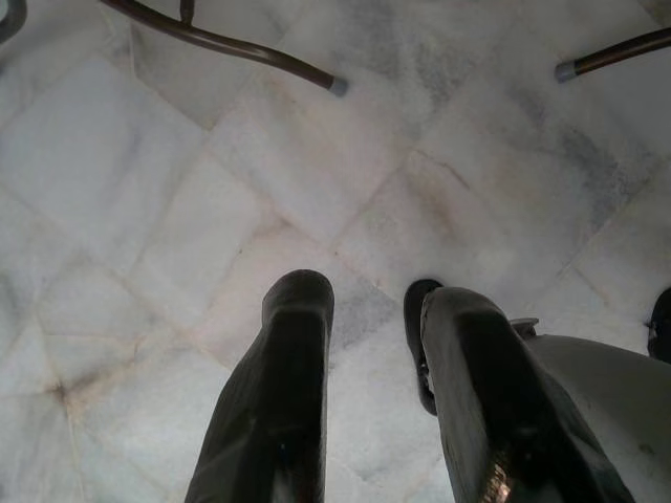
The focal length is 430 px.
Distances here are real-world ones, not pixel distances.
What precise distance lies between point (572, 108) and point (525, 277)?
0.833 feet

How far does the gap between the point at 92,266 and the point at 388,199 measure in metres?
0.506

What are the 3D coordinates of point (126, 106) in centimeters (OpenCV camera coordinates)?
(-35.8, -24.2, 71.3)

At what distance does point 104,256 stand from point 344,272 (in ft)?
1.335

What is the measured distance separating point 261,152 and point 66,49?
0.410 meters

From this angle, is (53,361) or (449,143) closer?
(449,143)

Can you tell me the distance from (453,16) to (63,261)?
74.8 centimetres

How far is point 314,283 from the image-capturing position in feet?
0.319

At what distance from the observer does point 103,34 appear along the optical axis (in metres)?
0.727

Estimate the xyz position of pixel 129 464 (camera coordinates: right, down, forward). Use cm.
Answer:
(-34.6, 35.5, 69.8)

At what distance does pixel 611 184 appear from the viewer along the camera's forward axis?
0.610 m

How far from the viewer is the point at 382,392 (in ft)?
2.111

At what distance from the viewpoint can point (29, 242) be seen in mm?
735

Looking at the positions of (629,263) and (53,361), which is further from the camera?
(53,361)

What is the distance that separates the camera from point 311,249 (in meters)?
0.660

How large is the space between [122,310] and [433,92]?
0.609 meters

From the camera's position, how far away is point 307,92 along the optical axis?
66.4 cm

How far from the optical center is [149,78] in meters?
0.707

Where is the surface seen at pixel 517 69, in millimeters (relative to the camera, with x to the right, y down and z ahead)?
(262, -266, 625)

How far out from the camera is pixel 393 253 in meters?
0.646
